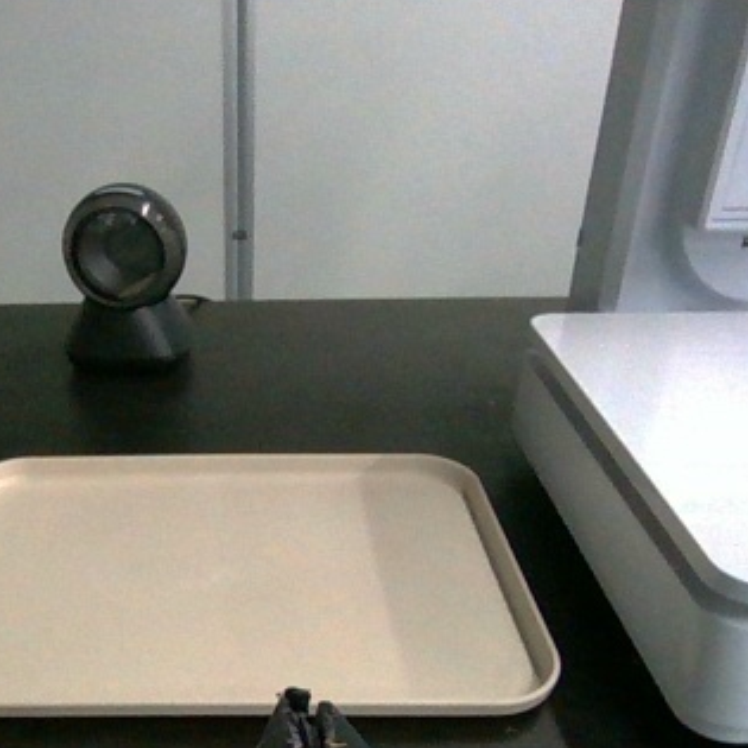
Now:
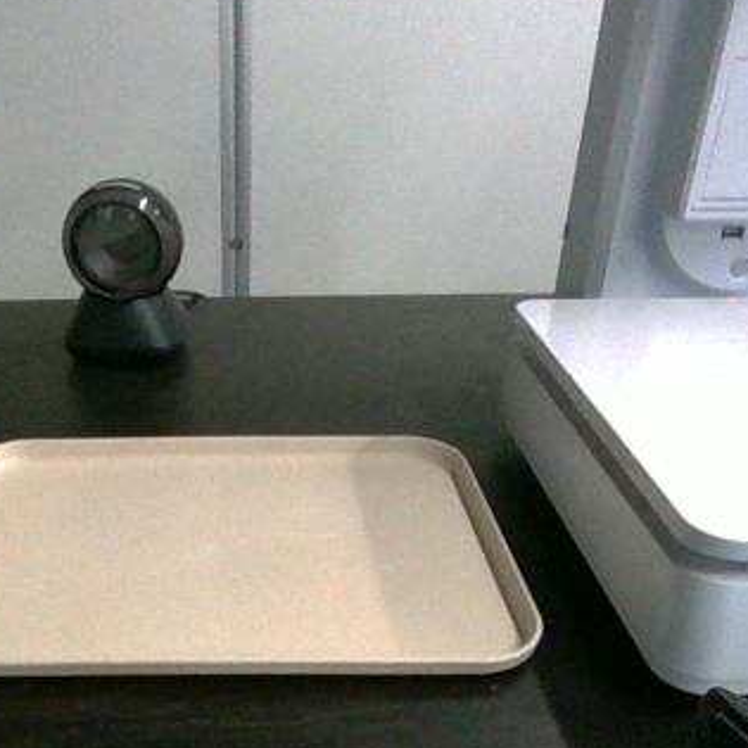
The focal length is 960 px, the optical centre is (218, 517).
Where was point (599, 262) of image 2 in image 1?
[615, 272]
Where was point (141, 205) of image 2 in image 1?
[143, 211]
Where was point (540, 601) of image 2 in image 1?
[557, 637]
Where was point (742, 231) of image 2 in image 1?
out of view
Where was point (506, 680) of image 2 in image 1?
[523, 722]
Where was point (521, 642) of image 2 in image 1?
[537, 682]
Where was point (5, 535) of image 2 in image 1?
[5, 561]
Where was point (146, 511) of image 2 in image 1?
[149, 535]
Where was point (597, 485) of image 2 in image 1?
[616, 517]
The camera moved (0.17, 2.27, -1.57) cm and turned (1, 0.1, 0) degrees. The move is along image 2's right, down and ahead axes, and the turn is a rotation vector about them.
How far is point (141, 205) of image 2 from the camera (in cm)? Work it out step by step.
Same point in image 1: (143, 211)
Lens distortion: small
Corrected for the turn = (143, 211) rotated by (-1, -0.1, 0) degrees = (142, 229)
Shift in y = 229 − 205 = 24 px
Pixels from centre = 229 − 517 = -288 px
Depth = (focal length × move down − pixels from centre × move ahead) / shift = (960 × 2.27 − (-288) × (-1.57)) / 24 = (2179.2 − 452.16) / 24 = 1727.04 / 24 = 72.0 cm
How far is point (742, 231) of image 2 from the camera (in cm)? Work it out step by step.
Same point in image 1: out of view, so can't triangulate
Depth by eye ≈ 63.8 cm
